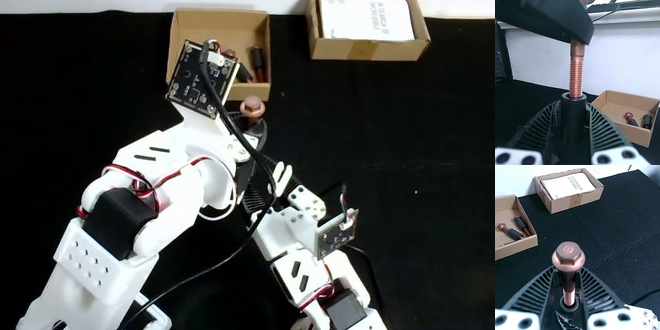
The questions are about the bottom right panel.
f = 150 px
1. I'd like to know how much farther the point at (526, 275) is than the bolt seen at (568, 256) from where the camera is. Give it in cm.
About 24.3 centimeters.
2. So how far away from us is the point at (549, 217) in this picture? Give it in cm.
About 44.6 centimeters.
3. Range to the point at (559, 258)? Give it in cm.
About 10.1 centimeters.
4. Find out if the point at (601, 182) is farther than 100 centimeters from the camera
No.
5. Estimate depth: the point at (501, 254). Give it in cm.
About 34.6 centimeters.
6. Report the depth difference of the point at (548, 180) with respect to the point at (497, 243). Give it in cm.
About 10.4 centimeters.
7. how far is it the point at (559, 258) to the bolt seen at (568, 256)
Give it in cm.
About 0.6 centimeters.
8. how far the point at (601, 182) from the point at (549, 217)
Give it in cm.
About 26.7 centimeters.
